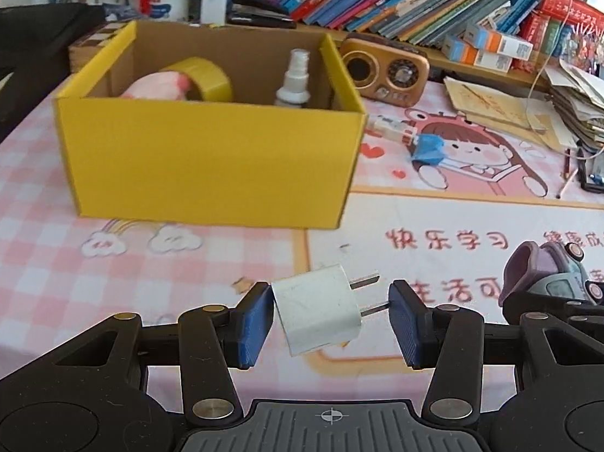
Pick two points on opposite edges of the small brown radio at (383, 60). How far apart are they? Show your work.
Physical size: about 9.3 cm
Opposite edges: (374, 99), (389, 40)
Size in pixels = sqrt((389 - 374)^2 + (99 - 40)^2) = 61 px
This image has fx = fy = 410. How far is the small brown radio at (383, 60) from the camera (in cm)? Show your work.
Distance from the camera = focal length * physical size / size in pixels = 410 * 9.3 / 61 = 62.5 cm
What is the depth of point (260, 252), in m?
0.331
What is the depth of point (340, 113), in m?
0.293
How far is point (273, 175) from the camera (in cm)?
31.9
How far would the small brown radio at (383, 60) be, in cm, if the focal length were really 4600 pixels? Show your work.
Distance from the camera = focal length * physical size / size in pixels = 4600 * 9.3 / 61 = 701.3 cm
